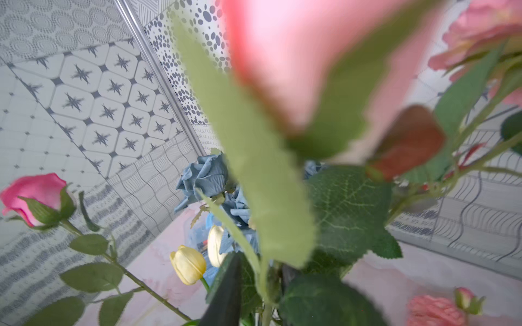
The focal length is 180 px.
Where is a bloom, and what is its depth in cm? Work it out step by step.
Location: (189, 264)
Edge pixels: (178, 249), (199, 278)
Span in pixels = sqrt((199 - 178)**2 + (278 - 249)**2) = 36 px
Real span ~ 4.2 cm
Distance = focal length * real span / span in pixels = 180 * 4.2 / 36 = 21.0 cm
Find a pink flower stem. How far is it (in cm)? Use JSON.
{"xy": [68, 225], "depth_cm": 21.0}
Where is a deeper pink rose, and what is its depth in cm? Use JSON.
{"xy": [42, 188], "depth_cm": 19.8}
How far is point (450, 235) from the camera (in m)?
0.392
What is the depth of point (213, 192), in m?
0.200
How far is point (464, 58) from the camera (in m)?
0.105
